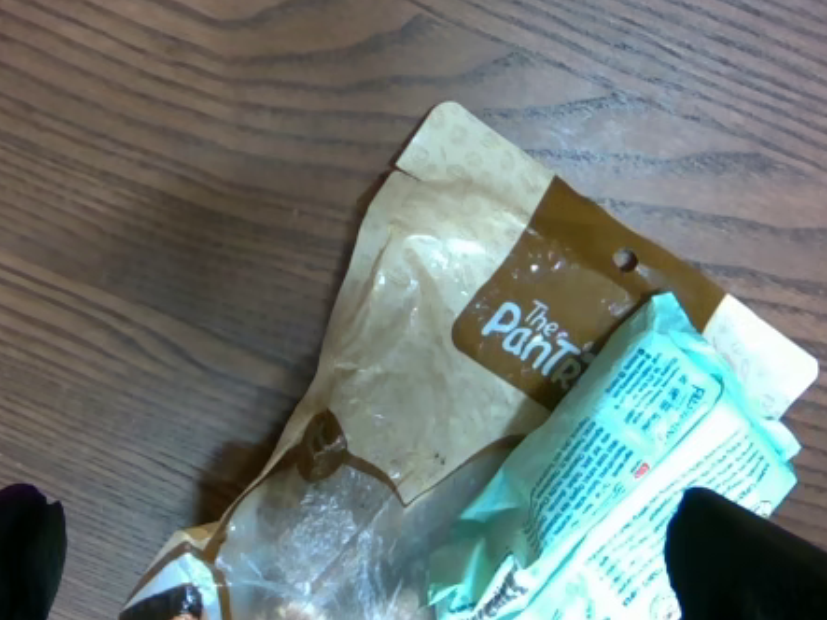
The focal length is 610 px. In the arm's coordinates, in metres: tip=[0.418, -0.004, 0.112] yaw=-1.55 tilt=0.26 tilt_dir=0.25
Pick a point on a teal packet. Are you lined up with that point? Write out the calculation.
Teal packet: at (547, 568)
Where the gripper would land: (358, 359)
Error right in the picture ≈ 0.056 m
Error up in the picture ≈ -0.055 m
Picture right, in the arm's axes = (cos(yaw), sin(yaw)) = (cos(-1.55), sin(-1.55)) = (0.021, -1.000)
Picture up, in the arm's axes = (-sin(yaw), cos(yaw)) = (1.000, 0.021)
Move = error right * picture right + error up * picture up = 0.056 * (0.021, -1.000) + (-0.055) * (1.000, 0.021) = (-0.054, -0.057) m
Target = tip + move = (0.418, -0.004) + (-0.054, -0.057) = (0.364, -0.061) m
Length of the move = sqrt((-0.054)^2 + (-0.057)^2) = 0.079 m
Lined up (within 0.02 m)? 0.079 >= 0.02, so no
